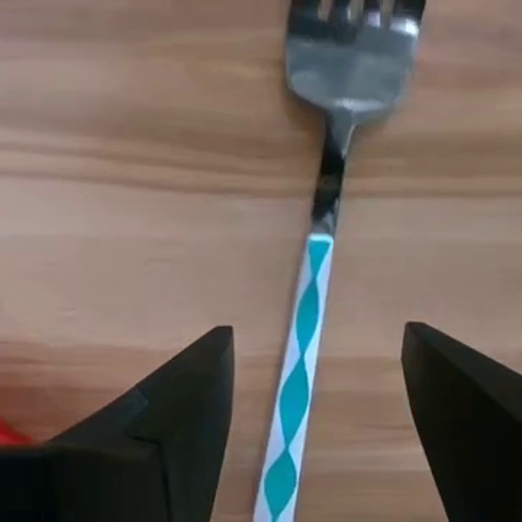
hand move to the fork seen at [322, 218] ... Right 0.2 centimeters / up 2.4 centimeters / forward 2.1 centimeters.
